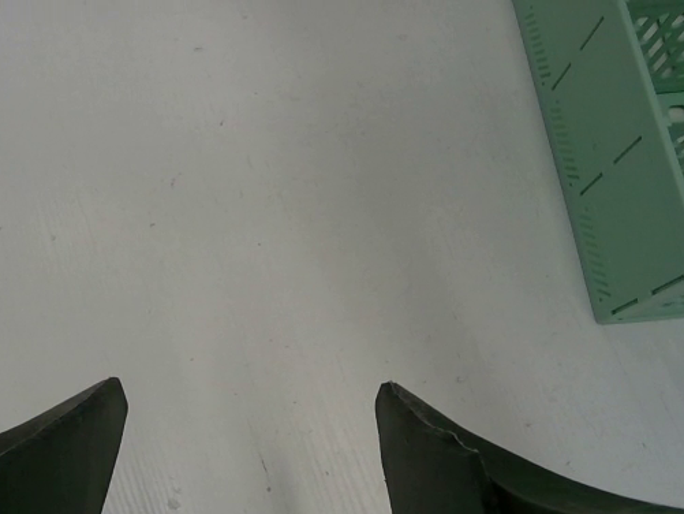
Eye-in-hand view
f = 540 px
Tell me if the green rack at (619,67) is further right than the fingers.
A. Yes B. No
A
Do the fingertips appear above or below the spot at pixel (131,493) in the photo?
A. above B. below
A
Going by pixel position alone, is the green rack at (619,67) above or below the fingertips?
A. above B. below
A
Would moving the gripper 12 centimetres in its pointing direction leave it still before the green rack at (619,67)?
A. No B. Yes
B
